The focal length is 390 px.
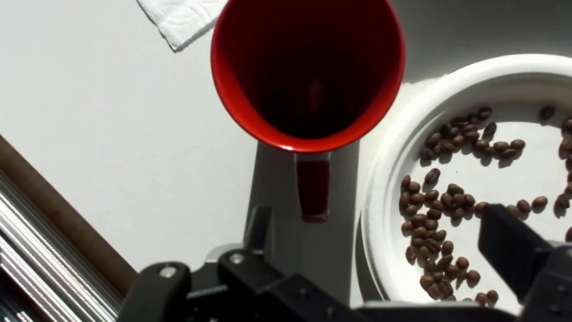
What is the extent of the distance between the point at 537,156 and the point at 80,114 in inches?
13.52

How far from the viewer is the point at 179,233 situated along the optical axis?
298 mm

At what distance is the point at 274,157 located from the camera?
0.292 meters

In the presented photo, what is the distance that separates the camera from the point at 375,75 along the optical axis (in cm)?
20.2

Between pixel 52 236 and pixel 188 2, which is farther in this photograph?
pixel 52 236

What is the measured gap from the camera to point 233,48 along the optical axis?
192mm

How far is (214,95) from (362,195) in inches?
5.28

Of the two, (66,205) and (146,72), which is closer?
(146,72)

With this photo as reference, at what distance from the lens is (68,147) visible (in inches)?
11.97

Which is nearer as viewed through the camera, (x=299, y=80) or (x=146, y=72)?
(x=299, y=80)

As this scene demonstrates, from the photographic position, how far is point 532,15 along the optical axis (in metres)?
0.276

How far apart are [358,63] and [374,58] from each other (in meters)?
0.025

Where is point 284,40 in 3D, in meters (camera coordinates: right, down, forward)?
(-0.001, -0.069, 0.226)

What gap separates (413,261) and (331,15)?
0.600ft

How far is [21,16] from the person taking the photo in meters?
0.306

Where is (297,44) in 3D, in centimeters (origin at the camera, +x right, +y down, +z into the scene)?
(0.7, -7.0, 23.4)

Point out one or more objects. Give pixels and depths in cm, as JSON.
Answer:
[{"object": "cup", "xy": [313, 69], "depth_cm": 25.7}, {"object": "plate", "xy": [378, 206], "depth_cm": 26.4}, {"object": "table", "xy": [98, 110], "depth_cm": 30.2}]

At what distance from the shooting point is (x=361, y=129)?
173mm
